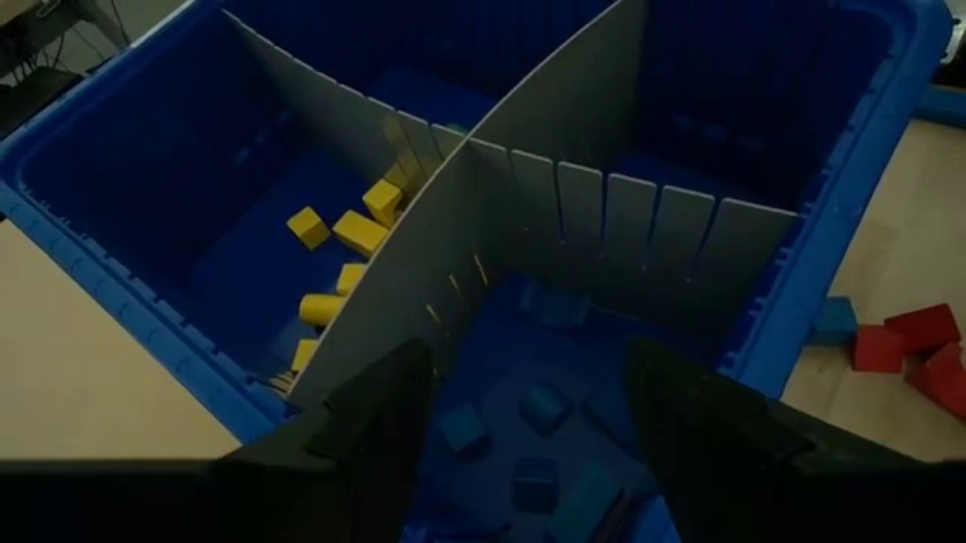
In a mirror-image copy of the picture, is the blue block at (x=535, y=472) farther right than the red block at (x=927, y=326)? Answer: yes
If the photo is rotated 90 degrees clockwise, which ends up farther right: the red block at (x=927, y=326) or the blue block at (x=535, y=472)? Answer: the red block
If this camera image were flipped horizontally once, which side of the red block at (x=927, y=326) would the blue block at (x=535, y=472) be on: right or left? Answer: right
